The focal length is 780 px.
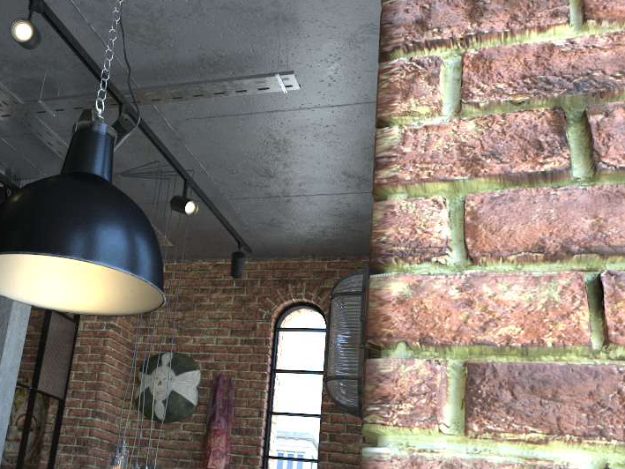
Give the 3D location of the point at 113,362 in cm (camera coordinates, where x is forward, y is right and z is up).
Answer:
(563, -147, -96)

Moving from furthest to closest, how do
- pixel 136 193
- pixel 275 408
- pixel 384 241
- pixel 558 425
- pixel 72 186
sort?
pixel 275 408, pixel 136 193, pixel 72 186, pixel 384 241, pixel 558 425

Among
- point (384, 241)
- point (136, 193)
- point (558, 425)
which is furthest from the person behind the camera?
point (136, 193)

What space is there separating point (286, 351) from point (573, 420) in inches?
208

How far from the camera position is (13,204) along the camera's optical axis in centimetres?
183

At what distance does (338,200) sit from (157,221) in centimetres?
136

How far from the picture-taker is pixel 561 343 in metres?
0.57

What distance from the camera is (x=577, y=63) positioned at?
0.65m

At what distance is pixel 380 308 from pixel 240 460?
507 cm

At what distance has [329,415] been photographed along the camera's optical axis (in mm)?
5399

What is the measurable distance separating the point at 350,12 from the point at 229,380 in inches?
124

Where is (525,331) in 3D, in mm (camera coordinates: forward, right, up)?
(579, 150, -69)

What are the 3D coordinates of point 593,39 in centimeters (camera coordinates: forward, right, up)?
(65, 22, 15)

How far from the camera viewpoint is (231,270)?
16.9 ft

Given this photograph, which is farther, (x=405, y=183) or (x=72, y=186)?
(x=72, y=186)

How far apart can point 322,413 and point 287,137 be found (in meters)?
2.16

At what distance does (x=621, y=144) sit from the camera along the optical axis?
0.62 m

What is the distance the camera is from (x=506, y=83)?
66cm

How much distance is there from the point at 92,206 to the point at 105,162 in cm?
27

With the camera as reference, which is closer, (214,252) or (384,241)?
(384,241)

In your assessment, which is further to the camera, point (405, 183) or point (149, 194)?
point (149, 194)

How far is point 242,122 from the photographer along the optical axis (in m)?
4.05

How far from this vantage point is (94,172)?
6.66 ft
